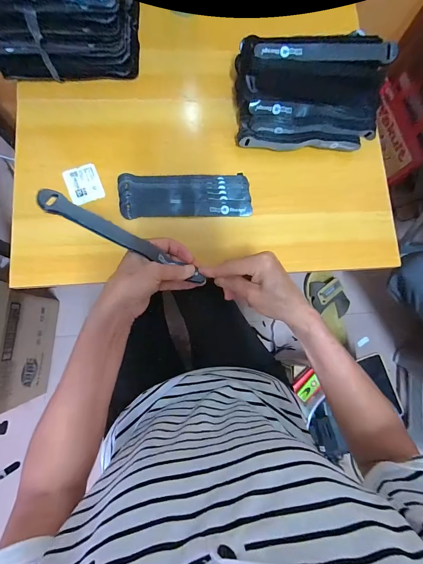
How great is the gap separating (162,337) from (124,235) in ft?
0.975

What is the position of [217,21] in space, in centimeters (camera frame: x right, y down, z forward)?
(1.2, -55.5, 59.5)

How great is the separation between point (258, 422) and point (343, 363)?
11.5 centimetres

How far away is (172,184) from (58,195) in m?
0.187

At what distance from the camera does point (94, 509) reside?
0.754 feet

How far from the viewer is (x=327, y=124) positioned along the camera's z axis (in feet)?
1.441

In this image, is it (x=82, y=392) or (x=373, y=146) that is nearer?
(x=82, y=392)

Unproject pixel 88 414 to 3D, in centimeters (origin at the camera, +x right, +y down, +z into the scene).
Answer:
(-12.7, 13.7, 28.7)

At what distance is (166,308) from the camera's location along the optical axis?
0.560 metres

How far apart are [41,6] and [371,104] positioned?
0.467 metres

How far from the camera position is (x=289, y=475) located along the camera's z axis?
0.215m

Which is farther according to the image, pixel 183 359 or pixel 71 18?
pixel 183 359

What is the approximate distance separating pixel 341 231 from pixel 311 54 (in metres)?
0.256

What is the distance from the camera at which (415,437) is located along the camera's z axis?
0.872 meters

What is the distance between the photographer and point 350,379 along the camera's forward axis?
0.313 metres

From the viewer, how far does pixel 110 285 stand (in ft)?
0.950

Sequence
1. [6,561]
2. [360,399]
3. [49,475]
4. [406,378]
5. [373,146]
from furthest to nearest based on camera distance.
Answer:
[406,378] > [373,146] > [360,399] > [49,475] > [6,561]

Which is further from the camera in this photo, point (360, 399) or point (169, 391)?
point (169, 391)

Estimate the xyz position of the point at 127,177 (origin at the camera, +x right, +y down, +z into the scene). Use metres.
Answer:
(-0.128, -0.158, 0.422)

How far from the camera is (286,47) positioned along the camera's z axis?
0.394 meters

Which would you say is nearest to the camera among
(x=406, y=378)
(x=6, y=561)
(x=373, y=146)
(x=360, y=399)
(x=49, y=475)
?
(x=6, y=561)

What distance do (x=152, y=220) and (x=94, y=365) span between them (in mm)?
236

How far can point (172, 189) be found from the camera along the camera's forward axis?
0.434 m
